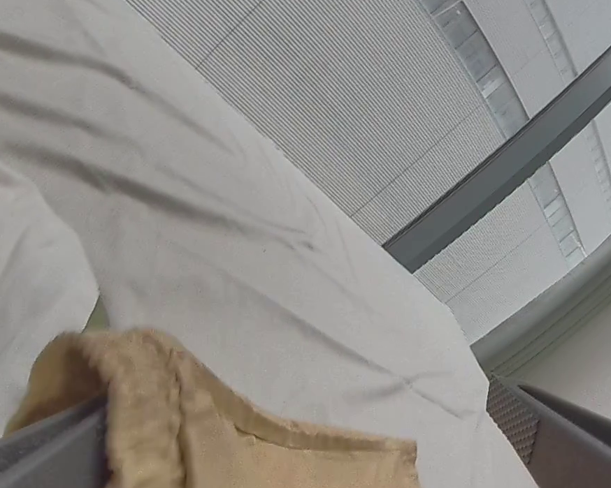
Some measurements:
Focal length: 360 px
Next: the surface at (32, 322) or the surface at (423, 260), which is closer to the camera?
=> The surface at (32, 322).
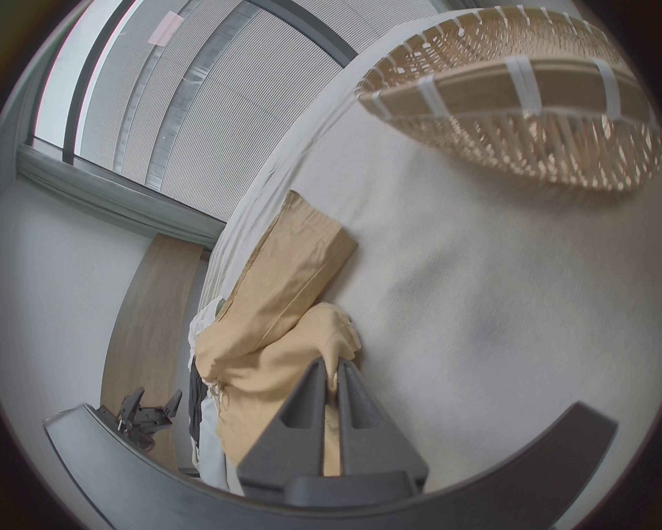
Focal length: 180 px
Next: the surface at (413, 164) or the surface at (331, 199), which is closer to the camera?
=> The surface at (413, 164).
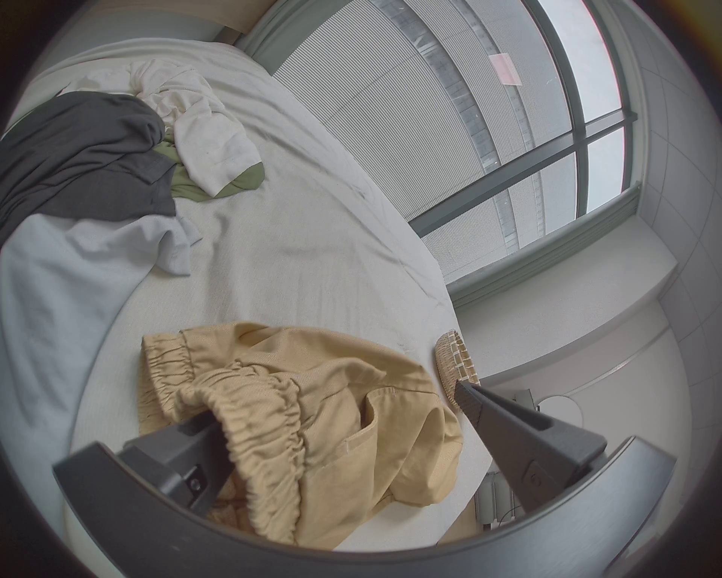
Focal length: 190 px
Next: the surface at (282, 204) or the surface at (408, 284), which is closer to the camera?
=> The surface at (282, 204).
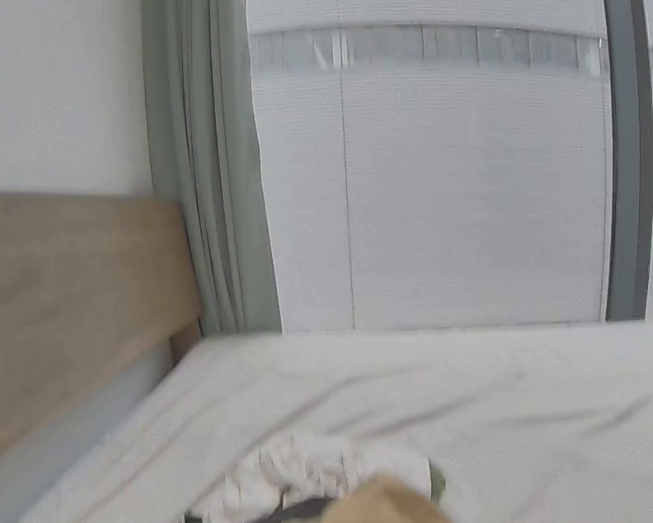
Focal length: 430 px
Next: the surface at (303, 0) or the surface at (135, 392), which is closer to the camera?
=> The surface at (135, 392).
